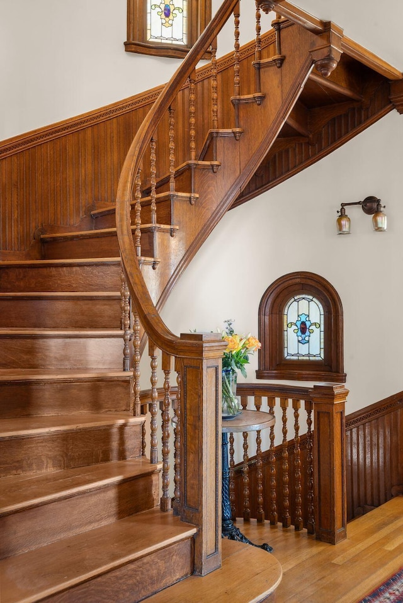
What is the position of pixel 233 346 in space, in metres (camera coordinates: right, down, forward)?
(0.18, 0.25, 3.12)

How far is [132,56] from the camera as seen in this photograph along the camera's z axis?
202 inches

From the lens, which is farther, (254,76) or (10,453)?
(254,76)

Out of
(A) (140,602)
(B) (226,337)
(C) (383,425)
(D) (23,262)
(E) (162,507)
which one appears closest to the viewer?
(A) (140,602)

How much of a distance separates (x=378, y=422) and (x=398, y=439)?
0.21 m

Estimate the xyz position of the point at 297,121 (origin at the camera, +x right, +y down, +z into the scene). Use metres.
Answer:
(0.79, -1.47, 4.61)

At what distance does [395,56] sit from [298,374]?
2642 mm

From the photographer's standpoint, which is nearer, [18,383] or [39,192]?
[18,383]

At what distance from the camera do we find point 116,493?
2305mm

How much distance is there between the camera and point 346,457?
4426mm

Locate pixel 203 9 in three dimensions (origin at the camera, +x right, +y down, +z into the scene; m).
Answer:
(0.02, -2.79, 5.39)

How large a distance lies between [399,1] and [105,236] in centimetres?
230

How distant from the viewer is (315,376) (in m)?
4.93

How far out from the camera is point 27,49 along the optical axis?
4.71 metres

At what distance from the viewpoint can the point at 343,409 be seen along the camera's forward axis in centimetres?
330

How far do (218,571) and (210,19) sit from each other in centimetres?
492

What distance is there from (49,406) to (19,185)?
8.53 feet

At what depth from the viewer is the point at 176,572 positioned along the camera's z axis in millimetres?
2146

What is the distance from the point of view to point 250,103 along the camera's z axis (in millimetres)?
3697

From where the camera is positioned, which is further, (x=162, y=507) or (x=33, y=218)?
(x=33, y=218)

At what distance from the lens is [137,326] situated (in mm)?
2627

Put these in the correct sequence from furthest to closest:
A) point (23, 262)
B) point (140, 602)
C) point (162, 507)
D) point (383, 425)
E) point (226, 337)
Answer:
1. point (383, 425)
2. point (23, 262)
3. point (226, 337)
4. point (162, 507)
5. point (140, 602)

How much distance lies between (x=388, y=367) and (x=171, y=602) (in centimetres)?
315
